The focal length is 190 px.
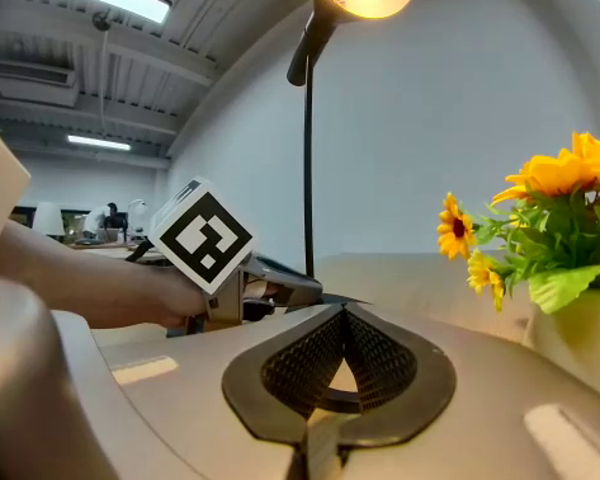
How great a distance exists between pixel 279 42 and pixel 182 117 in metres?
2.835

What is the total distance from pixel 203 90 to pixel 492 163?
350.5cm

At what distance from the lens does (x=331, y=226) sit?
96.6 centimetres

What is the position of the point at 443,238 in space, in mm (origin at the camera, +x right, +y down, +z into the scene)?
(81, 1, 91)

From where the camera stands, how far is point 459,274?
0.316 meters

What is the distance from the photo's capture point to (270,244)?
138.1 cm

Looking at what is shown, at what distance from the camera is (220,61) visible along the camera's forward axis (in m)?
1.958

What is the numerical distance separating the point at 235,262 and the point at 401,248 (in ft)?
2.427

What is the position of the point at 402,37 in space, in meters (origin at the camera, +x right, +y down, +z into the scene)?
(0.473, -1.033, 0.559)

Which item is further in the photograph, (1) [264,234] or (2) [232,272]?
(1) [264,234]

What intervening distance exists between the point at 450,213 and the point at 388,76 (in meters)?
1.002

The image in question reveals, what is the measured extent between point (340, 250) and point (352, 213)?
196 mm

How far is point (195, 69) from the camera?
1.802m

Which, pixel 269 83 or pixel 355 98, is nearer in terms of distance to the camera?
pixel 355 98

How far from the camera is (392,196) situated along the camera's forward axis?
72.5cm

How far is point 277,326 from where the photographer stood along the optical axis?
8.2 cm

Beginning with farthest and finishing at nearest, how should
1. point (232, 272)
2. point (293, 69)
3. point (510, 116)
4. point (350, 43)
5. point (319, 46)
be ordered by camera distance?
point (350, 43)
point (510, 116)
point (293, 69)
point (319, 46)
point (232, 272)

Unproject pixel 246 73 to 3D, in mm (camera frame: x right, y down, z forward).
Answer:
(-618, -1612, 1506)

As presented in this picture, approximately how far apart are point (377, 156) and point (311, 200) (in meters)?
0.653

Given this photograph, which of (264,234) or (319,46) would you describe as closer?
(319,46)

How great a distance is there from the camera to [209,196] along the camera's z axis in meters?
0.134

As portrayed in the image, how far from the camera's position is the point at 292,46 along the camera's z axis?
3.539 feet

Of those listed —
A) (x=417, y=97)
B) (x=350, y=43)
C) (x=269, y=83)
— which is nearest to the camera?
(x=417, y=97)
